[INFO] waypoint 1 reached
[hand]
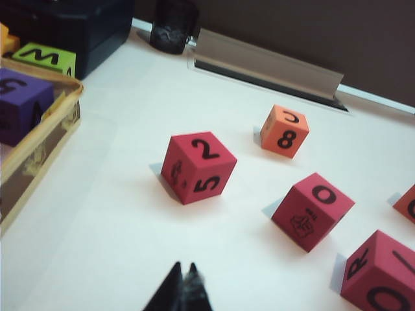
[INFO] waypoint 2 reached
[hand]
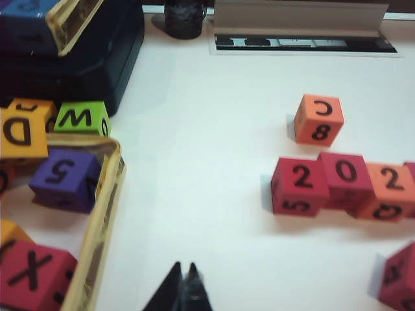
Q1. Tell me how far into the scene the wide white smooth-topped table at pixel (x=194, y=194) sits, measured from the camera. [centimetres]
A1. 36.8

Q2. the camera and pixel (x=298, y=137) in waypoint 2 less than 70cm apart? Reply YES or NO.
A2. YES.

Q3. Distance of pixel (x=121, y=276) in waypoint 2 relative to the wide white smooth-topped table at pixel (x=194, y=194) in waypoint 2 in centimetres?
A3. 12.2

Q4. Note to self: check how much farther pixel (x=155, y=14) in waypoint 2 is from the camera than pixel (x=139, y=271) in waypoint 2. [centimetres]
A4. 34.9

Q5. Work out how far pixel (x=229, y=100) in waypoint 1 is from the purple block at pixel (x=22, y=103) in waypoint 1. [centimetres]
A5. 33.9

